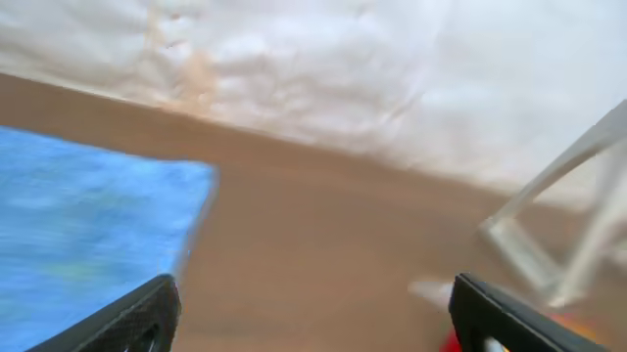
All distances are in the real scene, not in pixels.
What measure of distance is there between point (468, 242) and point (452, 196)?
5.62 inches

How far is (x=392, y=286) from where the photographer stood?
0.358m

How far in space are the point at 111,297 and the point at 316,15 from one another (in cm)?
48.9

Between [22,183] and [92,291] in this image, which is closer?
[92,291]

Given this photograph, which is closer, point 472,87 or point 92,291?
point 92,291

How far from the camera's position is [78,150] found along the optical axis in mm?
399

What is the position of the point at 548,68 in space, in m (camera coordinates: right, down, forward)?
(0.466, -0.209, 0.607)

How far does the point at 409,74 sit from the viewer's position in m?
0.585

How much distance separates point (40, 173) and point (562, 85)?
34.20 inches

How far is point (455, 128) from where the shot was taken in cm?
64.5

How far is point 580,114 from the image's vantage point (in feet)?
2.168

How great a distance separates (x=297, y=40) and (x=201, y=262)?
0.402 metres

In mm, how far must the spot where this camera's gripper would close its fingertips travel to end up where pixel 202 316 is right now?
205

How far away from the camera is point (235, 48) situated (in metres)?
0.538

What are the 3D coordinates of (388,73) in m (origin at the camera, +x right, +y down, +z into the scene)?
(0.150, -0.190, 0.580)

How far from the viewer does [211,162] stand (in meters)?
0.470

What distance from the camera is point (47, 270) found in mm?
256

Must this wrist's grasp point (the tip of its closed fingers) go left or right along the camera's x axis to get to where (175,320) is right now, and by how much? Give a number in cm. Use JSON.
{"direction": "left", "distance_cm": 4.2}

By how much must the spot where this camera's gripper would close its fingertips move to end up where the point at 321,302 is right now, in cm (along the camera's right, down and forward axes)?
(1.5, 8.8, 21.5)

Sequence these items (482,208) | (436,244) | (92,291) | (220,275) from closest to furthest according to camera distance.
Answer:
(92,291), (220,275), (436,244), (482,208)

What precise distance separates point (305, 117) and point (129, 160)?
0.314m

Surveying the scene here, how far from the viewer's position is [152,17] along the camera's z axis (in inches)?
19.88

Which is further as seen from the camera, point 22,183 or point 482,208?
point 482,208

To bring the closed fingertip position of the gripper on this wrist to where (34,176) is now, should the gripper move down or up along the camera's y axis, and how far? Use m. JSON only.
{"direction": "up", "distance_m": 0.037}

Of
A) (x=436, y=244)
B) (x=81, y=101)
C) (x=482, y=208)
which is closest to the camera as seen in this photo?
(x=436, y=244)

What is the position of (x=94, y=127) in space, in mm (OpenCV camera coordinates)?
(-309, -72, 459)

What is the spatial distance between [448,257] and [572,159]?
0.683ft
